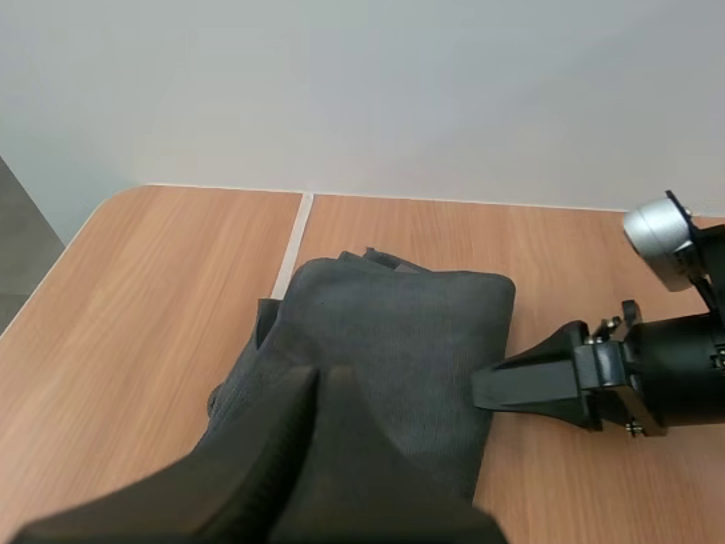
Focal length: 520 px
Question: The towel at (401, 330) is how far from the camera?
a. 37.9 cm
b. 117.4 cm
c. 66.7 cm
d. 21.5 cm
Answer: a. 37.9 cm

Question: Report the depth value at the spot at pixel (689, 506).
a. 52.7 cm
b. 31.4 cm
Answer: b. 31.4 cm

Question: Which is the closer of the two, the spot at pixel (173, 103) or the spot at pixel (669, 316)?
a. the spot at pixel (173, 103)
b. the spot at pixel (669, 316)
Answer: b. the spot at pixel (669, 316)

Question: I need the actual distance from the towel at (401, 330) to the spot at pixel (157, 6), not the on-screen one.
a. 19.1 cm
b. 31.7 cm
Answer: b. 31.7 cm

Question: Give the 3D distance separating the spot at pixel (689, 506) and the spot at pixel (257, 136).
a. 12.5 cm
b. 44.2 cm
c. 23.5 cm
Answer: b. 44.2 cm

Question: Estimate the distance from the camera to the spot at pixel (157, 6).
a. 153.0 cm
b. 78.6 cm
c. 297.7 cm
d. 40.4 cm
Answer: d. 40.4 cm

